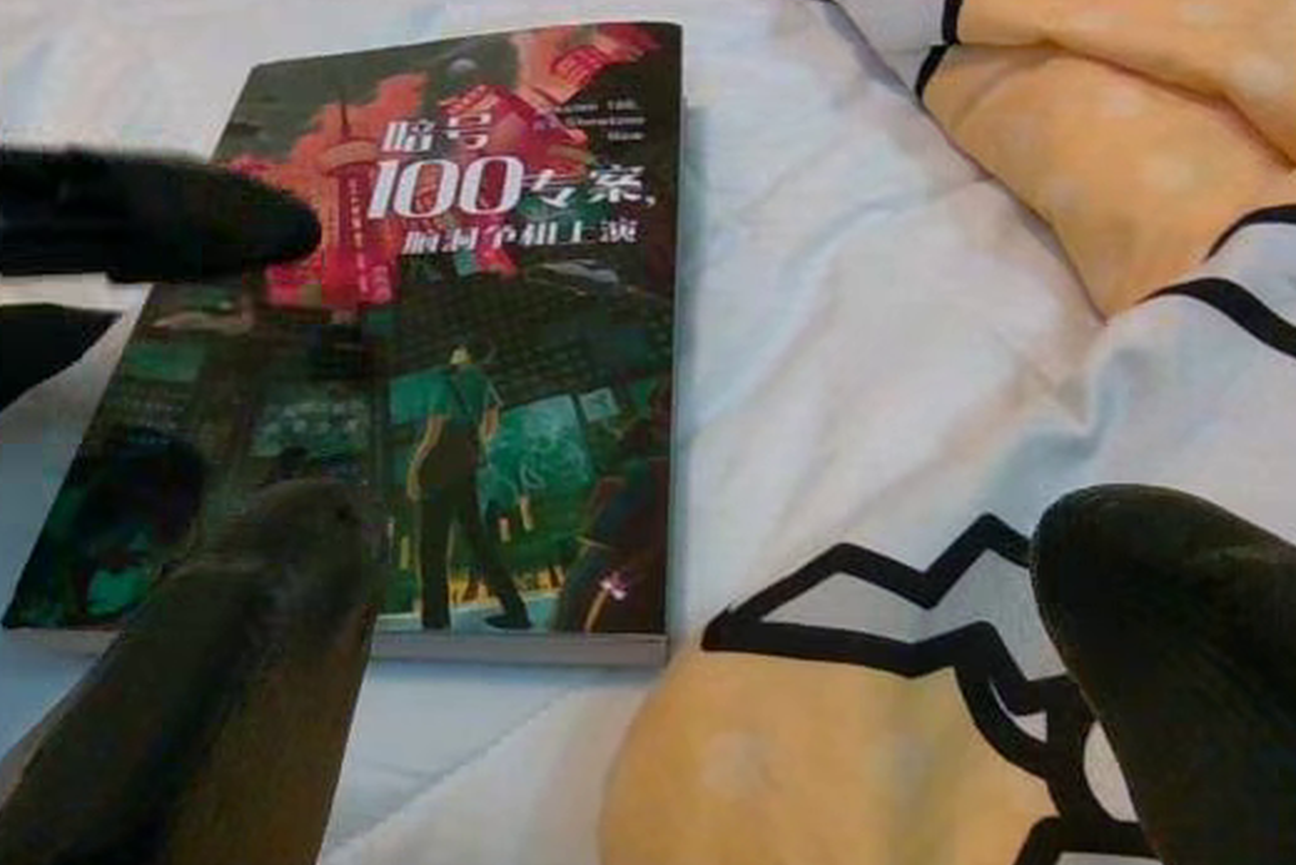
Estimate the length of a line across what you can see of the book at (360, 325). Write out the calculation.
Actual size ≈ 13.8 cm
Edges: (141, 321), (676, 331)
Size in pixels = √((676 - 141)² + (331 - 321)²) = 535 px
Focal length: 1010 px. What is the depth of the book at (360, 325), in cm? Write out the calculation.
Distance = focal length · actual size / size in pixels = 1010 · 13.8 / 535 = 26.1 cm
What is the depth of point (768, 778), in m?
0.163
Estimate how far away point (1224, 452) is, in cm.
17.5
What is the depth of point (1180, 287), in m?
0.195
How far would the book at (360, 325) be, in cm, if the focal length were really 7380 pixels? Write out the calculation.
Distance = focal length · actual size / size in pixels = 7380 · 13.8 / 535 = 190.4 cm
